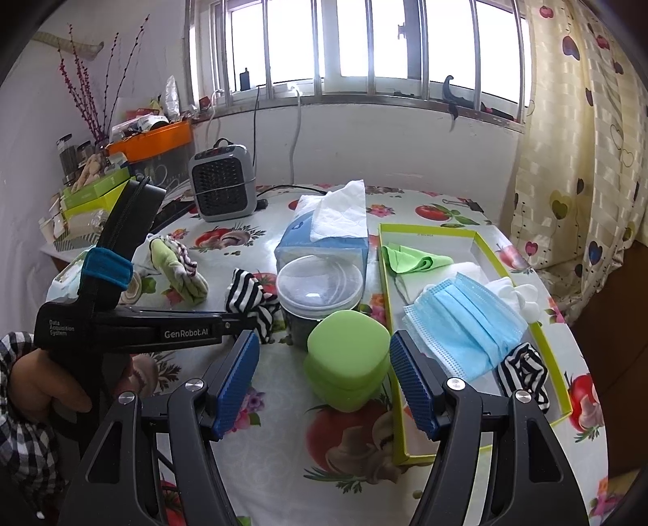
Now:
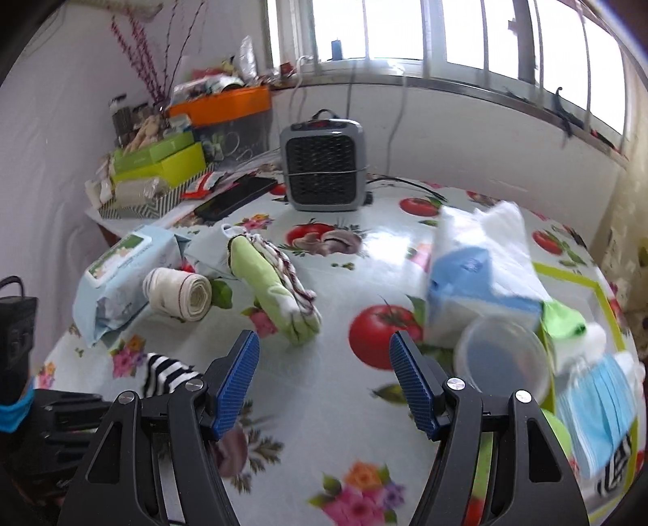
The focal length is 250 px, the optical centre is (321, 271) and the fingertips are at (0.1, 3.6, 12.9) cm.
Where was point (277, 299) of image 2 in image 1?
[173, 269]
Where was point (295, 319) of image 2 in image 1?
[185, 281]
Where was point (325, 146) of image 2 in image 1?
[219, 168]
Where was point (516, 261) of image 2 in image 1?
[349, 220]
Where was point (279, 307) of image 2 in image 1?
[174, 274]
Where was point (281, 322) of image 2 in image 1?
[177, 285]
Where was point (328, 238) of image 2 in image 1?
[225, 237]
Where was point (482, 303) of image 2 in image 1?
[302, 248]
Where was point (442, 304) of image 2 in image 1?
[278, 256]
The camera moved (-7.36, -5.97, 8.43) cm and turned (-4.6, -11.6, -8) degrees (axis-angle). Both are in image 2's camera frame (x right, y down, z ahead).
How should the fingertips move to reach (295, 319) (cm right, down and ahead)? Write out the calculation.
Match in image 1: (185, 281)
Lens distortion: large, but it has little effect on this depth
Corrected for the turn = (185, 281) rotated by (4.6, 11.6, 8) degrees = (246, 247)
Parallax in y = 247 - 319 = -72 px
Pixels from centre = 247 - 271 = -24 px
Depth = (focal length * move down - pixels from centre * move ahead) / parallax = (250 * (-5.97) - (-24) * 8.43) / (-72) = (-1492.5 - (-202.32)) / (-72) = -1290.18 / (-72) = 17.9 cm
Right of the camera = (x - centre x) * depth / focal length = (295 - 321) * 17.9 / 250 = -1.9 cm
Down from the camera = (y - centre y) * depth / focal length = (319 - 271) * 17.9 / 250 = 3.4 cm
From the fingertips = (right, down, depth) - fingertips = (-1.9, 3.4, 17.9) - (0.1, 3.6, 12.9) = (-2.0, -0.2, 5.0) cm
Between the fingers? no
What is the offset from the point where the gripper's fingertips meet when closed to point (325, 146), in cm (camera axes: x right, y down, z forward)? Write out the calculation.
Match in image 1: (219, 168)
Lens distortion: too large to triangulate
Estimated depth ~ 29.5 cm
Right of the camera ~ 0.5 cm
Down from the camera ~ -16.2 cm
From the fingertips = (right, down, depth) - fingertips = (0.5, -16.2, 29.5) - (0.1, 3.6, 12.9) = (0.4, -19.8, 16.6) cm
Between the fingers? no
